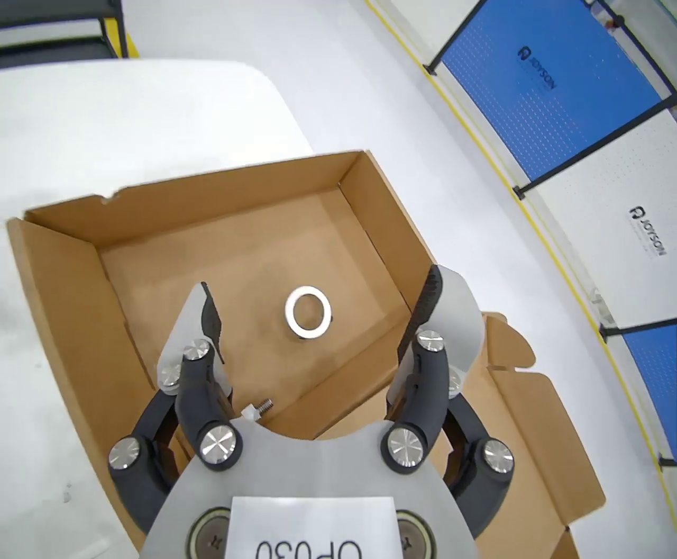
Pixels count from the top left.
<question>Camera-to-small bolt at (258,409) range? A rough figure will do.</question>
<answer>22 cm</answer>
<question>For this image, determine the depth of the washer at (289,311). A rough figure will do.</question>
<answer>26 cm</answer>
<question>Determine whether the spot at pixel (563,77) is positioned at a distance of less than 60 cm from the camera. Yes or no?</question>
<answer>no</answer>
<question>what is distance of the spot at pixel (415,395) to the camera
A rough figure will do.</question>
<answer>7 cm</answer>
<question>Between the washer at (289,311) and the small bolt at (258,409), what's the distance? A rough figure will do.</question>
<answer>9 cm</answer>
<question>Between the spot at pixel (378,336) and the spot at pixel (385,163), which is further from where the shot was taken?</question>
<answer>the spot at pixel (385,163)</answer>
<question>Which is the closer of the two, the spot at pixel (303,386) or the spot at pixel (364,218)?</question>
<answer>the spot at pixel (303,386)</answer>
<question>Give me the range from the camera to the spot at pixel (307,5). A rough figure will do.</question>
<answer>175 cm</answer>
